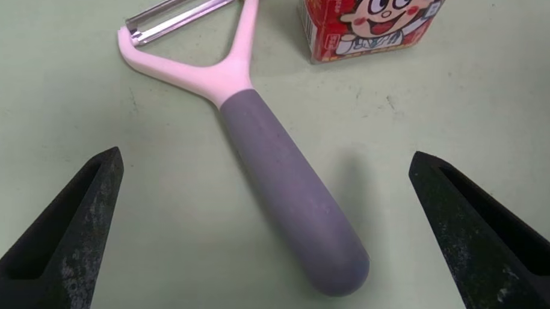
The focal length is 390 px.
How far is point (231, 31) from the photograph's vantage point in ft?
0.588

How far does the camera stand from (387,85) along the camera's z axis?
176 mm

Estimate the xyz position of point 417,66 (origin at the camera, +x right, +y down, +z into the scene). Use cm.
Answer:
(6.2, -3.8, 17.9)

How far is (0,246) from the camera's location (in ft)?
0.483

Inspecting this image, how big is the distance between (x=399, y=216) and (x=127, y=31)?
0.458 ft

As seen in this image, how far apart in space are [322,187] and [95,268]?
0.274 feet

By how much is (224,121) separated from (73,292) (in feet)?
0.305

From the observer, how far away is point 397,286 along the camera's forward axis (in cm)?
15.2

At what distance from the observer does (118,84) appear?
0.557 feet

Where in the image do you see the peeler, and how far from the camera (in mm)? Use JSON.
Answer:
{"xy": [241, 128], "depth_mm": 151}

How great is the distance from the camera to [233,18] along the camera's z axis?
7.14 inches

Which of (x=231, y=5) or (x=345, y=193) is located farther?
(x=231, y=5)

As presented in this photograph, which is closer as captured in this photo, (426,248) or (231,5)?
(426,248)

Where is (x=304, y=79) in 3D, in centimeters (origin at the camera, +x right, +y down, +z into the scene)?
(1.2, -3.3, 17.5)

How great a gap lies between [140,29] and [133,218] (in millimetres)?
87

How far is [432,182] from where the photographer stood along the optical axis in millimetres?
113

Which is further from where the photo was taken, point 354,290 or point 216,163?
point 216,163

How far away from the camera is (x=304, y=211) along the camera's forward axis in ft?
0.457

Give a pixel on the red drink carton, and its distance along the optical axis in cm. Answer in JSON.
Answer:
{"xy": [374, 1], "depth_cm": 14.2}
